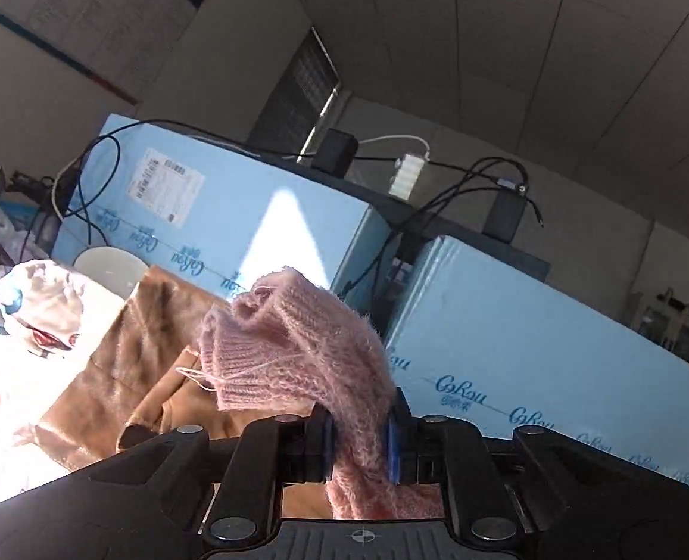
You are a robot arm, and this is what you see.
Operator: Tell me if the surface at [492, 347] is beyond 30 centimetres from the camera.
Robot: yes
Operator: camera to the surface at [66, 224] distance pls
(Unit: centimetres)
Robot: 61.3 centimetres
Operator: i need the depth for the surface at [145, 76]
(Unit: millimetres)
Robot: 2172 millimetres
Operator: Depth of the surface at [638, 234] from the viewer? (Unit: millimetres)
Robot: 3769 millimetres
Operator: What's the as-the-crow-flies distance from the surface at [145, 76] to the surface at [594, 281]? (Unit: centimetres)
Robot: 409.1 centimetres
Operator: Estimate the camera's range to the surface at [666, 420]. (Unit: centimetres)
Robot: 42.1 centimetres
